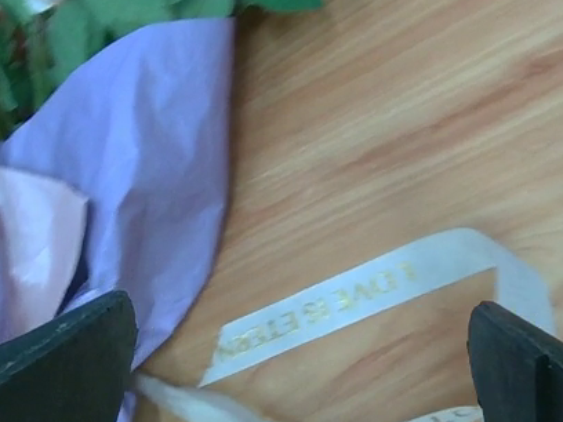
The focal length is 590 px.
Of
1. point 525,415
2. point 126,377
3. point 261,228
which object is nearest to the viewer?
point 525,415

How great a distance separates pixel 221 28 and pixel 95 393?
20.6cm

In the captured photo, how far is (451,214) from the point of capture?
278 mm

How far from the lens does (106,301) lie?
0.449 feet

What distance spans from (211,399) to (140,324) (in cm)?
5.2

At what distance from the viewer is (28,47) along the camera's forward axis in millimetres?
362

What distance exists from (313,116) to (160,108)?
3.36 inches

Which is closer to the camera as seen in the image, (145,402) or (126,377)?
(126,377)

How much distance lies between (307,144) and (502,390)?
0.219 meters

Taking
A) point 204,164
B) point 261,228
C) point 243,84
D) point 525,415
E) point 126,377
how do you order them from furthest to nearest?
point 243,84 > point 261,228 > point 204,164 > point 126,377 > point 525,415

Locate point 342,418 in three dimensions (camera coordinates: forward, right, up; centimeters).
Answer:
(27.3, 2.9, -9.8)

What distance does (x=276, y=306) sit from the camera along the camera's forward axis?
301 millimetres

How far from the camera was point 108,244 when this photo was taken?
0.855 ft

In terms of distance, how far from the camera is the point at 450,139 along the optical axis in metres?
0.287

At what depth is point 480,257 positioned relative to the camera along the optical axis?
0.267m

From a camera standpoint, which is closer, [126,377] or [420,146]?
[126,377]

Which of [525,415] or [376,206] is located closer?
[525,415]

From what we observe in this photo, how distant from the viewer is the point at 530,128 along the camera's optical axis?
273 mm

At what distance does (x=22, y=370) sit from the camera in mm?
98

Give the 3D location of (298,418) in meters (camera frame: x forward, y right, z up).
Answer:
(0.282, 0.009, -0.100)

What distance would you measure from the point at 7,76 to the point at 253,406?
0.231 m

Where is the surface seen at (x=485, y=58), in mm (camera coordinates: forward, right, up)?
(291, 102, 76)

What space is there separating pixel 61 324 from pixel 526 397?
9.0 cm
